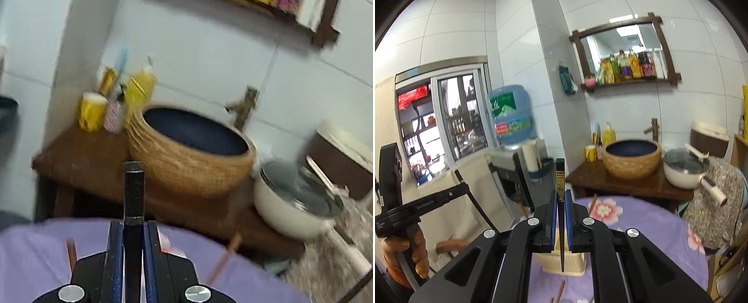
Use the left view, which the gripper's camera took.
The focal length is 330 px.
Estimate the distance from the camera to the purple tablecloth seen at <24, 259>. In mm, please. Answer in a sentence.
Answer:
The depth is 478 mm.
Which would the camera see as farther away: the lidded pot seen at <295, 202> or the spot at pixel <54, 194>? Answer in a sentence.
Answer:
The spot at pixel <54, 194>, it's more distant.
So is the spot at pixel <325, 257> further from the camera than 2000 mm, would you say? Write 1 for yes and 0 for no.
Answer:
0
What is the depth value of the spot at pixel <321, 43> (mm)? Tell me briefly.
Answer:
1040 mm or so.
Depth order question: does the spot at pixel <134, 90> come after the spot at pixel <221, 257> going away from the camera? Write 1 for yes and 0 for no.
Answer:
1
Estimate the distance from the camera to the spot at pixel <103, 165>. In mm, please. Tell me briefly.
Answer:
About 886 mm.
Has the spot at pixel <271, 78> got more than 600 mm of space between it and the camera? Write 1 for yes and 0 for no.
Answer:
1
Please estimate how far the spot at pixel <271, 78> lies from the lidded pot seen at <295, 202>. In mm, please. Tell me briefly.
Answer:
518 mm
